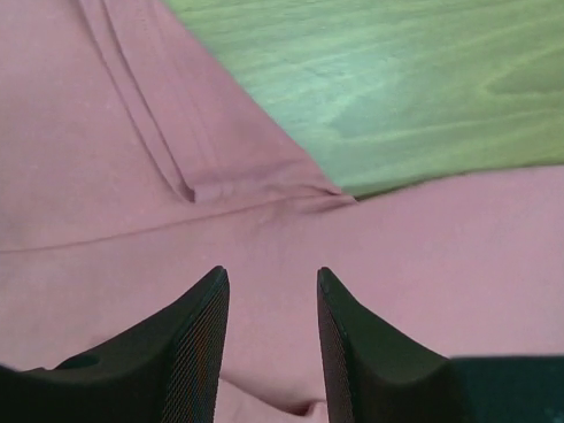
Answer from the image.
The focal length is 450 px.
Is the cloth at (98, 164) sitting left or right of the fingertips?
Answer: The answer is left.
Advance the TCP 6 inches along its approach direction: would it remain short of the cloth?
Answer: no
